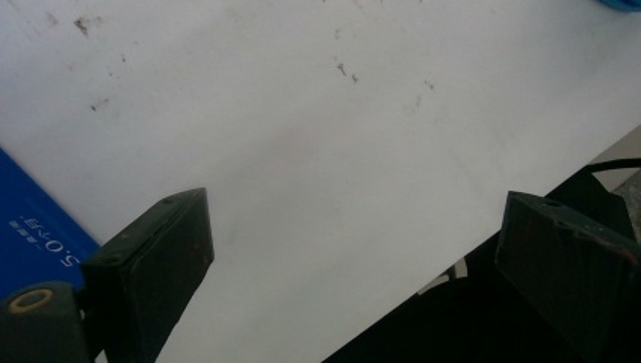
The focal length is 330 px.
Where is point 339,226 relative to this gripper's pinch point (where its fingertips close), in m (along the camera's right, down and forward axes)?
(0.004, 0.025, 0.131)

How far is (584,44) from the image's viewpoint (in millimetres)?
264

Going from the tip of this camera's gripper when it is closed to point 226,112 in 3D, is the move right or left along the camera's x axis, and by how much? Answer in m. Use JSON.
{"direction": "left", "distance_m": 0.069}

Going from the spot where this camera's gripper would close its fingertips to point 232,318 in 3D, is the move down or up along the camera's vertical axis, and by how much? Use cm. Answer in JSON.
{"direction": "down", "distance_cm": 9.0}

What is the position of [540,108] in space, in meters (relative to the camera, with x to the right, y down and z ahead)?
(0.183, -0.062, 0.271)

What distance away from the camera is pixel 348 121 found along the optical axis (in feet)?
0.745

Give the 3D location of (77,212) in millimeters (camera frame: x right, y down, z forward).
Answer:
(-149, 18, 199)

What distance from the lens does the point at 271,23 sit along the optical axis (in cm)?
20.2

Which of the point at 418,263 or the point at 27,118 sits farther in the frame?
the point at 418,263

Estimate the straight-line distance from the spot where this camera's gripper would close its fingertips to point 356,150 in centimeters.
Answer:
12.5

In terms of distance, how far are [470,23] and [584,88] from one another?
132 millimetres

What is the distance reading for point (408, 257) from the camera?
0.268 metres

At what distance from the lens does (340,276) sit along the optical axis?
0.833 ft

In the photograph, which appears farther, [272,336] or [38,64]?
[272,336]

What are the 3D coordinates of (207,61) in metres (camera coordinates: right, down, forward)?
(-0.069, -0.074, 0.200)

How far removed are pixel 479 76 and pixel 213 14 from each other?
0.629 feet

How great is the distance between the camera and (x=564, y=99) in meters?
0.276

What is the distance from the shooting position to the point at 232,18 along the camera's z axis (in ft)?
0.648

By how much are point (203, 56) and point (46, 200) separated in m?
0.126

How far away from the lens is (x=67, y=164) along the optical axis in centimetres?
19.3

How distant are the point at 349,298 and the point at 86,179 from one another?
0.200 meters

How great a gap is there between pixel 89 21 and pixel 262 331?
0.228 m

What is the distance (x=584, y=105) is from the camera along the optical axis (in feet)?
0.935

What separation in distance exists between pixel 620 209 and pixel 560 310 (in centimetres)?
52.4
